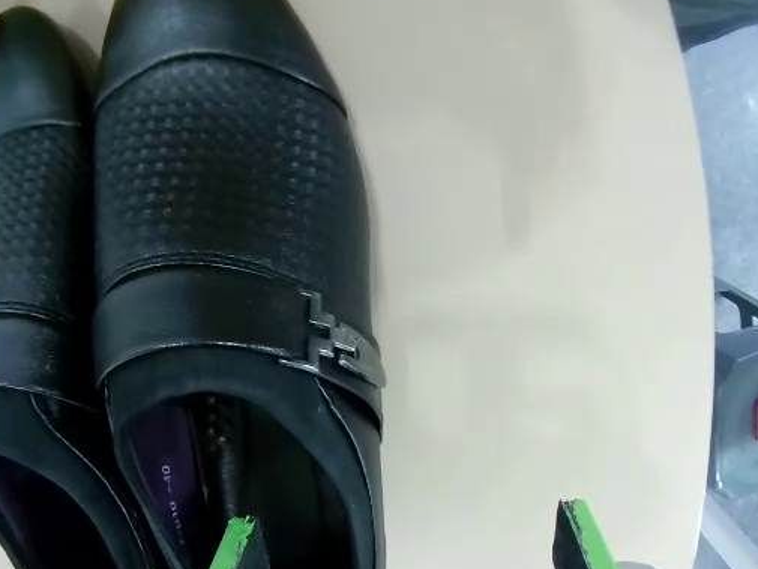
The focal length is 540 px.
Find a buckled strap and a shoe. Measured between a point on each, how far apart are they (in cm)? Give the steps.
Buckled strap: pixel (171, 307), depth: about 12.5 cm
Shoe: pixel (237, 355), depth: about 12.4 cm
Difference across the image: about 2.0 cm
Depth difference = 12.5 - 12.4 = 0.1 cm
Distance = sqrt(difference across the image^2 + depth difference^2) = sqrt(2.0^2 + 0.1^2) = 2.0 cm
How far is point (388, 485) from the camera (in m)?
0.23
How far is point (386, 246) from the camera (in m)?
0.21
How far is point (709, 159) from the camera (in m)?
0.98
